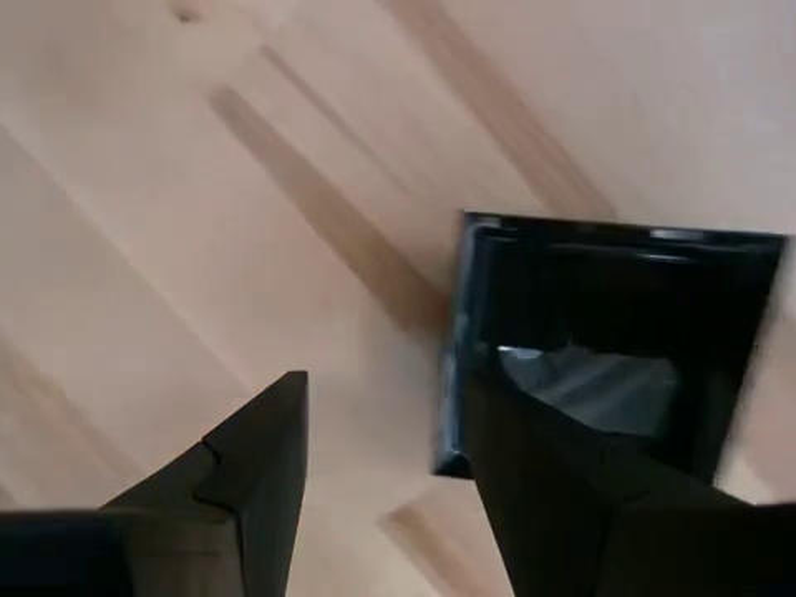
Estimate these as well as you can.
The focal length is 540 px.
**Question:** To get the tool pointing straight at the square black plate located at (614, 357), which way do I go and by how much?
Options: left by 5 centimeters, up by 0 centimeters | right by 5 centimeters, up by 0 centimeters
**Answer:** right by 5 centimeters, up by 0 centimeters

